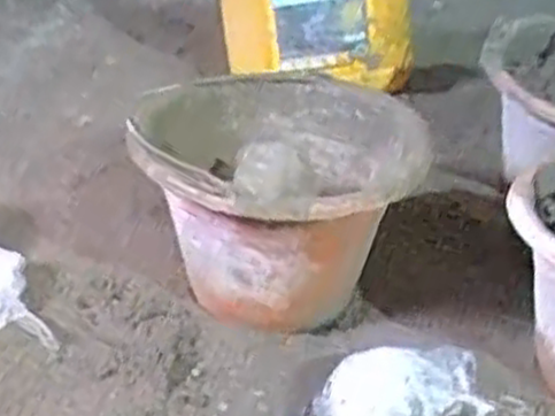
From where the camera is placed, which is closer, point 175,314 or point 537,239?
point 537,239

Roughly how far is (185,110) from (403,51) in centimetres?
37.2

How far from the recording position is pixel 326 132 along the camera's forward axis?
0.90 meters

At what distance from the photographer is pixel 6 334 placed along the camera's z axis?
0.79 metres

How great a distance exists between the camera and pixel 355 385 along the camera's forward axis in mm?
704

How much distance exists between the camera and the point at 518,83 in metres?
0.90

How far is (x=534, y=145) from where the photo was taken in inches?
37.51

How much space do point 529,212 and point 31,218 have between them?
0.52m

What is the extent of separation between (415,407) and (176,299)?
248 millimetres

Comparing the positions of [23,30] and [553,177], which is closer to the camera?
[553,177]

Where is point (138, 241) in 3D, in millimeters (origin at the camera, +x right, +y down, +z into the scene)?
(-152, 37, 991)

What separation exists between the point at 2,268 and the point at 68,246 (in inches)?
3.19

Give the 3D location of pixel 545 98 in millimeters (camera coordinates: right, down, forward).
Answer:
(268, -110, 900)

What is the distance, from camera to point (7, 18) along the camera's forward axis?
4.529 feet

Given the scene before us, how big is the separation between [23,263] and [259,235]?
25.7 centimetres

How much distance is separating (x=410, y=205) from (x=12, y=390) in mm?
442

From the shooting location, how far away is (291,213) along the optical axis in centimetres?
69.2

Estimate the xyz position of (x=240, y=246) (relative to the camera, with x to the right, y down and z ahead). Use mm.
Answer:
(-30, 31, 737)

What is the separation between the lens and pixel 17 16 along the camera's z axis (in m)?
1.39

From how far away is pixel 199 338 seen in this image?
2.557 ft

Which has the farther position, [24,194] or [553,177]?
[24,194]

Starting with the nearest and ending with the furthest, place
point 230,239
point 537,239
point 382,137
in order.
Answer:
point 537,239 < point 230,239 < point 382,137

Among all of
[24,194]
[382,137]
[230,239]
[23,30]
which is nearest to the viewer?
[230,239]
